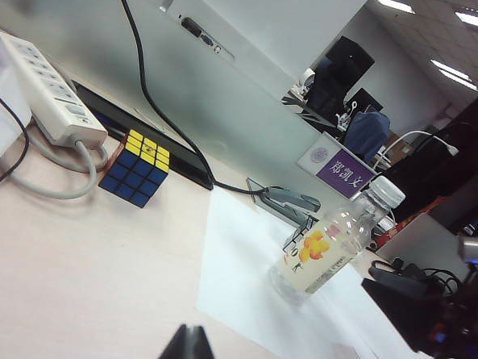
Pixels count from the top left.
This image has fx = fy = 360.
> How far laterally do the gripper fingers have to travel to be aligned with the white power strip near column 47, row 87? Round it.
0.20 metres to the left
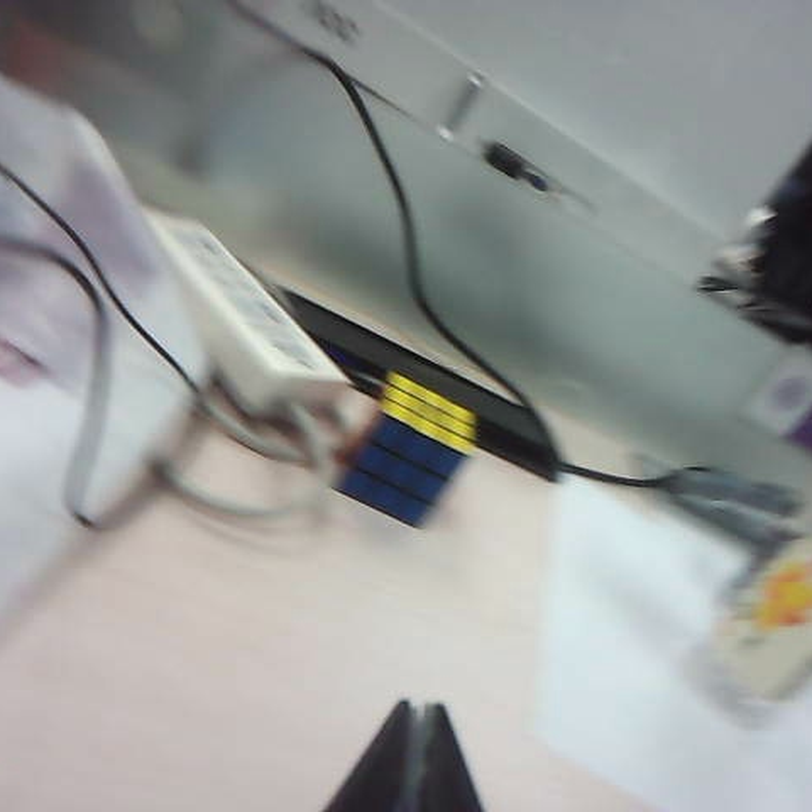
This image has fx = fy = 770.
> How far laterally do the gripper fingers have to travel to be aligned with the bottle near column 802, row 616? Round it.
0.19 metres to the right
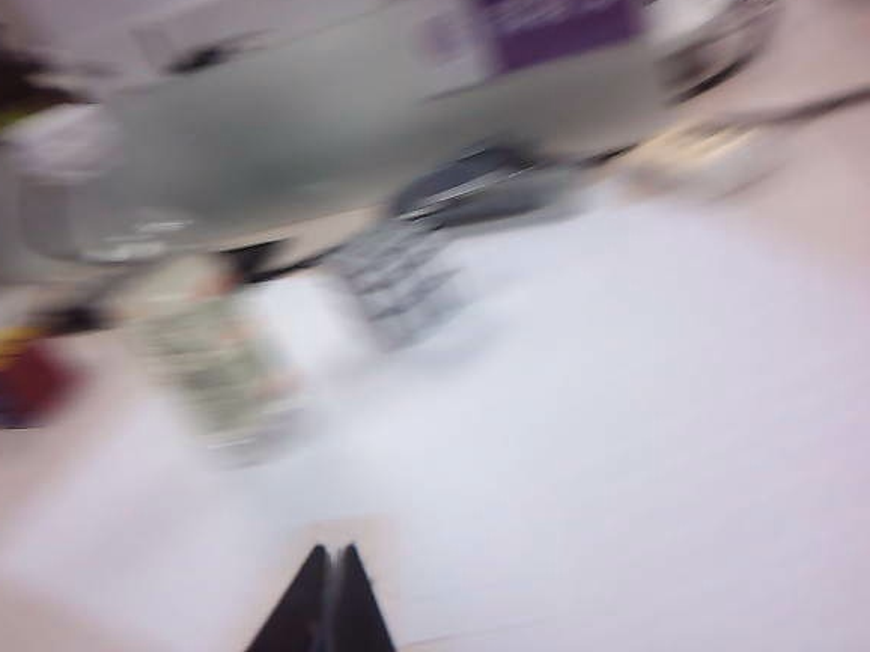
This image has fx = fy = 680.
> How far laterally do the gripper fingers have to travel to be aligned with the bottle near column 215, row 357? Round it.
0.09 metres to the left
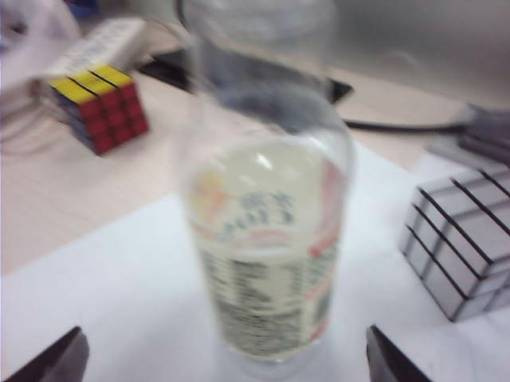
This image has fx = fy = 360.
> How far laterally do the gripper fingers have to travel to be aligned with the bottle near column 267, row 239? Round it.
0.01 metres to the right
